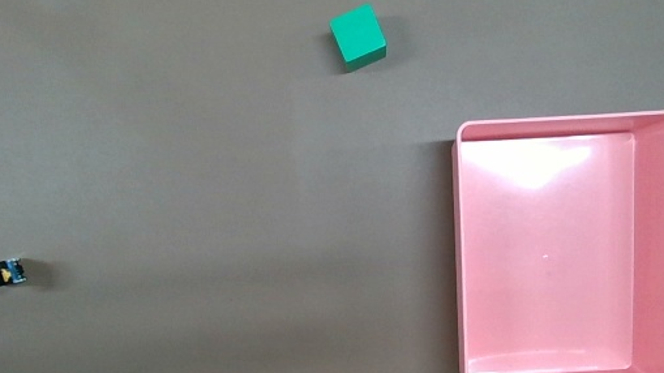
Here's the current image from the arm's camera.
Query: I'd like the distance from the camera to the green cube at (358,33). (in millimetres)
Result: 560
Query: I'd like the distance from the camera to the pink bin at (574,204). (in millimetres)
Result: 619
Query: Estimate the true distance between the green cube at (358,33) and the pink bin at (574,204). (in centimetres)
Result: 32.8
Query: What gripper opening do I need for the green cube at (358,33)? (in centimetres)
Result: 4.9
